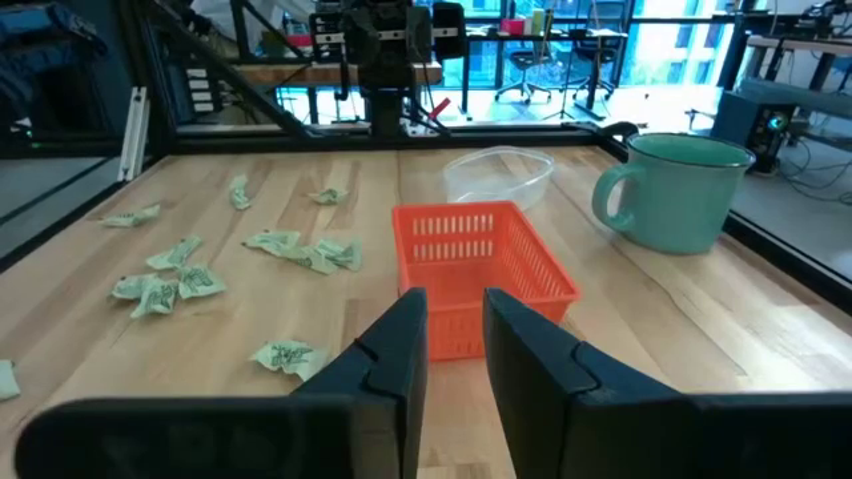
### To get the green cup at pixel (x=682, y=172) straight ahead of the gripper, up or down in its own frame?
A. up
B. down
B.

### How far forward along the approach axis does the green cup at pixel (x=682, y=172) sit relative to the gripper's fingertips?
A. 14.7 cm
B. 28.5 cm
B.

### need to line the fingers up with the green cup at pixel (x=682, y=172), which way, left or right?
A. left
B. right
B.

